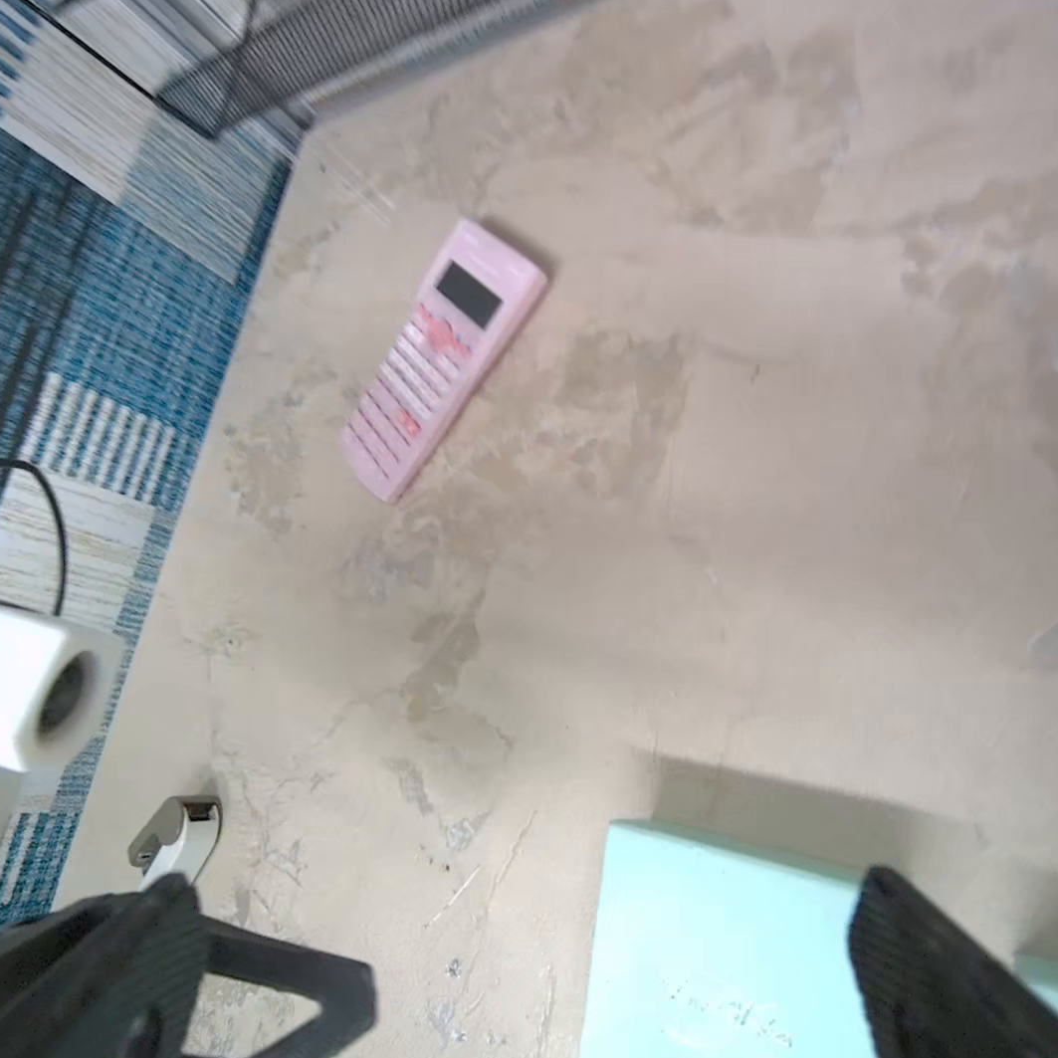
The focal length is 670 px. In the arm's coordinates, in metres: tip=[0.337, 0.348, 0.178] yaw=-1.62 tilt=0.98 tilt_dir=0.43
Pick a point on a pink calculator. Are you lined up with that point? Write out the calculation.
Pink calculator: at (447, 351)
Spot straight below the gripper: (805, 871)
Gap right in the picture ~ -0.166 m
Gap up in the picture ~ 0.254 m
Picture right, in the arm's axes = (cos(yaw), sin(yaw)) = (cos(-1.62), sin(-1.62)) = (-0.049, -0.999)
Picture up, in the arm's axes = (-sin(yaw), cos(yaw)) = (0.999, -0.049)
Move = gap right * picture right + gap up * picture up = -0.166 * (-0.049, -0.999) + 0.254 * (0.999, -0.049) = (0.262, 0.153) m
New position = tip + move = (0.337, 0.348) + (0.262, 0.153) = (0.599, 0.501) m
Length of the move = sqrt(0.262**2 + 0.153**2) = 0.303 m
Lined up (within 0.02 m)? 0.303 >= 0.02, so no
